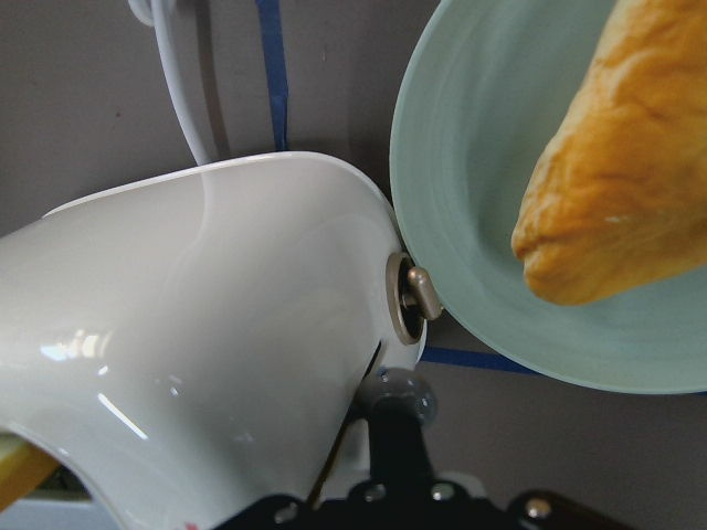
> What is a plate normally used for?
A plate is normally used for holding or serving food.
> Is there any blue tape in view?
Yes, there are strips of blue tape on the grey surface.
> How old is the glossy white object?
Can't tell its age from the photo.
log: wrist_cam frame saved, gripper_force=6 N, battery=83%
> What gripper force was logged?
The logged gripper force was 6 N.
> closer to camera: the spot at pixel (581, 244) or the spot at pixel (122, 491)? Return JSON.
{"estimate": "spot at pixel (122, 491)"}
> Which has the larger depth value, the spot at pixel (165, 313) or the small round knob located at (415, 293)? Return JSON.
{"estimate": "small round knob located at (415, 293)"}
